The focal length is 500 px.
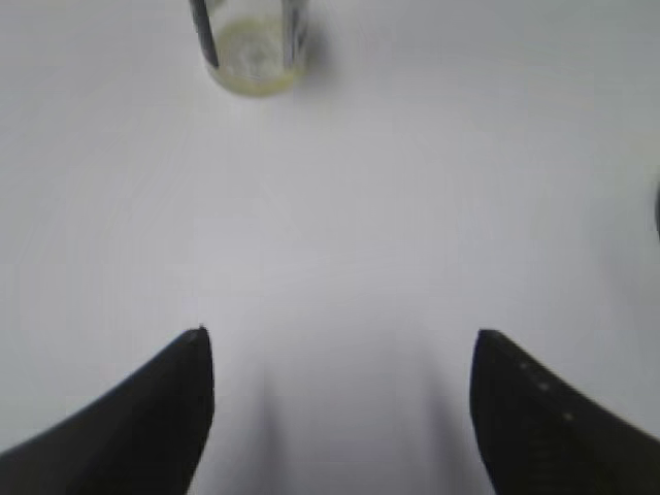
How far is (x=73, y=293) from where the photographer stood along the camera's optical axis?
18.0 cm

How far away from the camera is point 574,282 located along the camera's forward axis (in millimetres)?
192

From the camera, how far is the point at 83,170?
0.644 feet

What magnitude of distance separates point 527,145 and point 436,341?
0.092 meters

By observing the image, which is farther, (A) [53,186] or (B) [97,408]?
(A) [53,186]

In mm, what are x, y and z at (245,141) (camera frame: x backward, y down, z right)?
(-205, -37, -35)

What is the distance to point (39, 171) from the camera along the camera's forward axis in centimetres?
19.5

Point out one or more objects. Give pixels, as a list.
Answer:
- near-empty clear bottle (251, 41)

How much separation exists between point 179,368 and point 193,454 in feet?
0.073

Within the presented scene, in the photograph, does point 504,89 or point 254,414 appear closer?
point 254,414

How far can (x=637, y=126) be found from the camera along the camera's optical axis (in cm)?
21.7

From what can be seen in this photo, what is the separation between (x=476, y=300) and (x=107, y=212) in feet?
0.464

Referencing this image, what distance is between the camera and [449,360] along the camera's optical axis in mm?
180

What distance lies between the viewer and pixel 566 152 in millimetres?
210

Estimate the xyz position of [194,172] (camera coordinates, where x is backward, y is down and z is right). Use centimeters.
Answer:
(-19.9, -2.3, -5.4)

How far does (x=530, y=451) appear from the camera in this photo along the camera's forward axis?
8.9 cm

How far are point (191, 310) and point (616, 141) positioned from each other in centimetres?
18.4

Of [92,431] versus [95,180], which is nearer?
[92,431]
